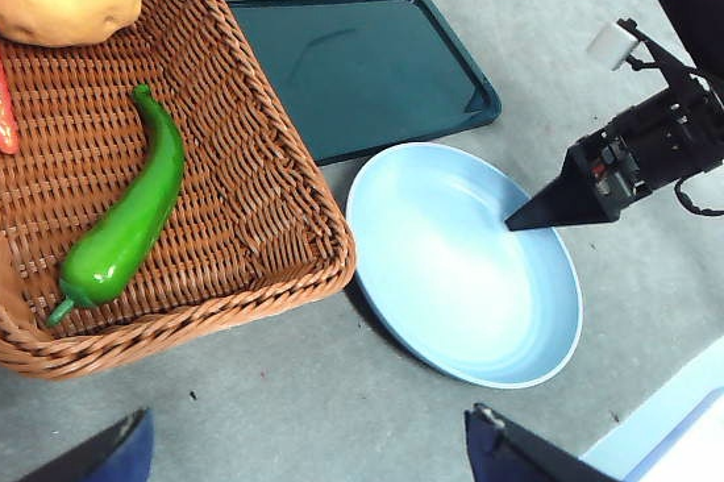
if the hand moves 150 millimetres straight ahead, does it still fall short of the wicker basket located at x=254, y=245 yes
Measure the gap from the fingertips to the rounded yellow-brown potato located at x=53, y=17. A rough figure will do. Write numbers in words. three hundred eleven millimetres
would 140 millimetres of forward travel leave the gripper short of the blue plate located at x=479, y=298 yes
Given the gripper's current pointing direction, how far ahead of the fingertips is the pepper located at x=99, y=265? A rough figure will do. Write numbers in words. one hundred sixty-one millimetres
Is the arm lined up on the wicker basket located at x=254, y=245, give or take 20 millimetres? no
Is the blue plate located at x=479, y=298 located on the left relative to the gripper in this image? no
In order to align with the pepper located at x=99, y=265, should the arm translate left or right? left
